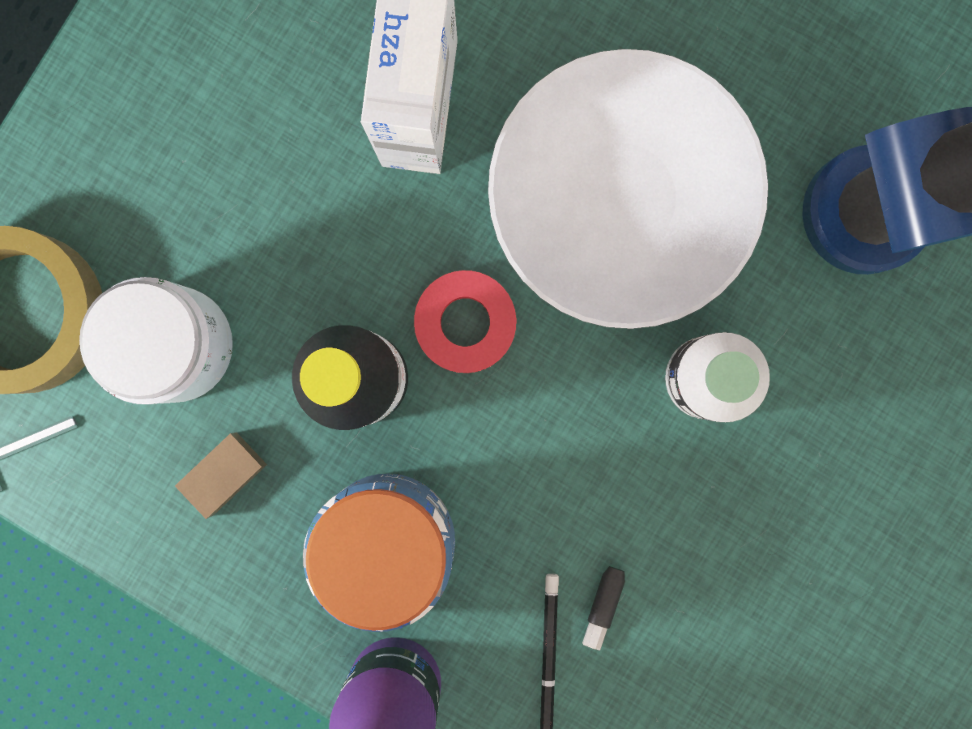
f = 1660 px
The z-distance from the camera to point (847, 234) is 105.0cm.
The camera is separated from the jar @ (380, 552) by 96.0cm.
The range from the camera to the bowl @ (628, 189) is 108.1cm.
